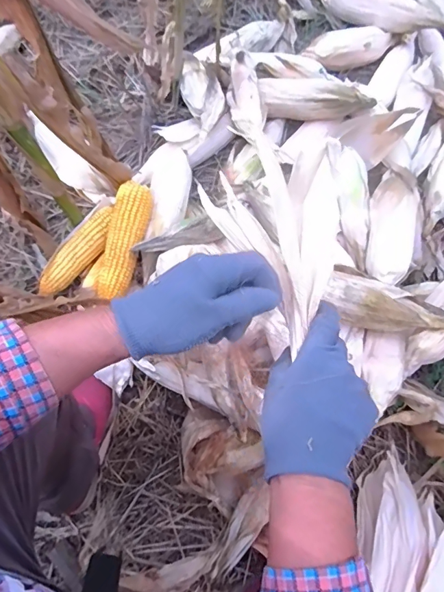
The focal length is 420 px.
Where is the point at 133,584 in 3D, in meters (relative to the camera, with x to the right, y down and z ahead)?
(-0.127, 0.411, 0.601)

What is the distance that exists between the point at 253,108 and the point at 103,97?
14.57 inches

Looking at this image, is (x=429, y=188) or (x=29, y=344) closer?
(x=29, y=344)

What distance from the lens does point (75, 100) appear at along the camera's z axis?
594mm

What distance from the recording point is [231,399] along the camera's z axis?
62.9 centimetres

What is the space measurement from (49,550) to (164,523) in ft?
0.62

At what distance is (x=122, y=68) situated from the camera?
0.97 meters

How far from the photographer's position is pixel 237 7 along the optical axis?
3.213 ft

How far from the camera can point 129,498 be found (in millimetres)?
700

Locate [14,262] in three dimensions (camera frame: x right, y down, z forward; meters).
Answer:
(-0.397, -0.065, 0.805)

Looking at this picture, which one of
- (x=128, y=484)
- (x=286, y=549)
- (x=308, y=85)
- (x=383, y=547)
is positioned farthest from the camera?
(x=308, y=85)

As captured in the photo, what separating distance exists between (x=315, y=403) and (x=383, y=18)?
0.94 metres

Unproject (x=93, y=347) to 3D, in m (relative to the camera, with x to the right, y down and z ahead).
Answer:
(-0.092, 0.037, 0.301)

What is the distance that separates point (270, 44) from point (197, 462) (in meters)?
0.88

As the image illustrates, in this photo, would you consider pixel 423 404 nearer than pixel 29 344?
No

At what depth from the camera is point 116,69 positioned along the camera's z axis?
3.173 ft

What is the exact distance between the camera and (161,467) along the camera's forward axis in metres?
0.72

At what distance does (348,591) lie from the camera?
0.26 meters

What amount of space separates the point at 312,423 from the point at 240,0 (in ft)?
3.40

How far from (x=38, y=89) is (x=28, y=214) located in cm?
24.3

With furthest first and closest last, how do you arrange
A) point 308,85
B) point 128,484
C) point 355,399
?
point 308,85 > point 128,484 > point 355,399

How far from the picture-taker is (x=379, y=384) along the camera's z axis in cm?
65.8

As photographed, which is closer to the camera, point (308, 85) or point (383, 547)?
point (383, 547)
